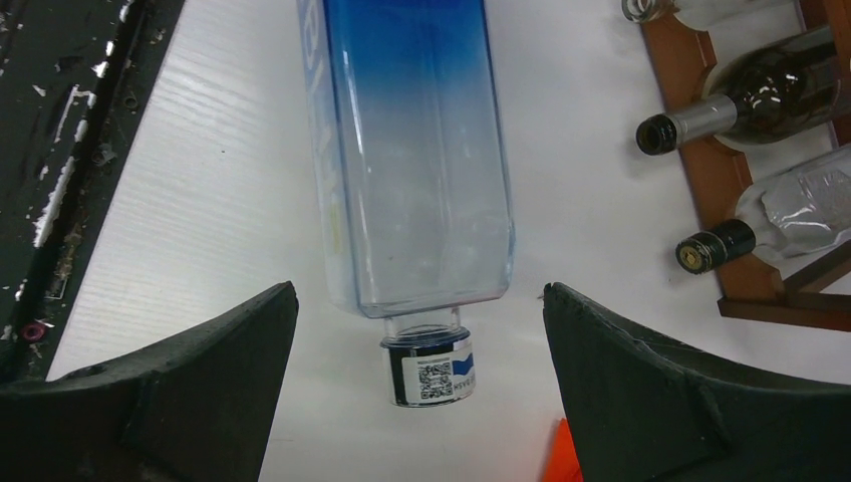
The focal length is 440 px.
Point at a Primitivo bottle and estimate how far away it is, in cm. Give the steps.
Pixel: (790, 223)
Endpoints: (756, 183), (785, 257)
Size in pixels = √((785 − 756)² + (257 − 183)²) = 79 px
True size ≈ 6.1 cm
Depth = focal length × true size ÷ size in pixels = 440 × 6.1 ÷ 79 = 34.0 cm
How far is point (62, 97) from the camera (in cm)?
21.7
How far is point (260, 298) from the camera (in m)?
0.124
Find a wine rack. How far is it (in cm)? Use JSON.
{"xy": [764, 296], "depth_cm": 34.2}
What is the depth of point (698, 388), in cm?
6.6
